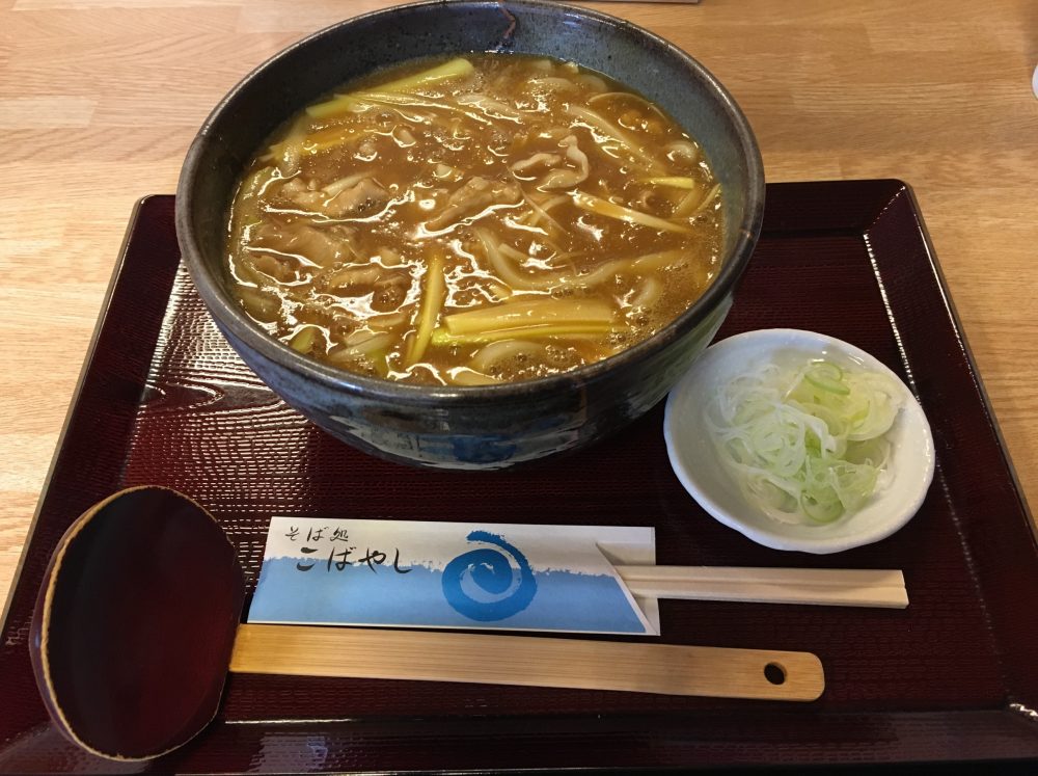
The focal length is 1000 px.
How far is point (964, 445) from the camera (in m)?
0.35
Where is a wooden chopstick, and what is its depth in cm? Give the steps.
Pixel: (769, 585)
Edges: (622, 579), (906, 591)
Size in pixels = √((906 − 622)² + (591 − 579)²) = 284 px
Real size ≈ 9.1 cm
Depth = focal length × real size ÷ size in pixels = 1000 × 9.1 ÷ 284 = 32.0 cm
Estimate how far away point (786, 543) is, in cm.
31.6
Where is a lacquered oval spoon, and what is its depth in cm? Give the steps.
Pixel: (188, 637)
Edges: (38, 618), (823, 680)
Size in pixels = √((823 − 38)² + (680 − 618)²) = 787 px
Real size ≈ 24.0 cm
Depth = focal length × real size ÷ size in pixels = 1000 × 24.0 ÷ 787 = 30.5 cm
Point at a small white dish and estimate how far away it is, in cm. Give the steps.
Pixel: (728, 492)
Edges: (667, 397), (921, 501)
Size in pixels = √((921 − 667)² + (501 − 397)²) = 274 px
Real size ≈ 9.3 cm
Depth = focal length × real size ÷ size in pixels = 1000 × 9.3 ÷ 274 = 33.9 cm
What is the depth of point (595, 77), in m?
0.39
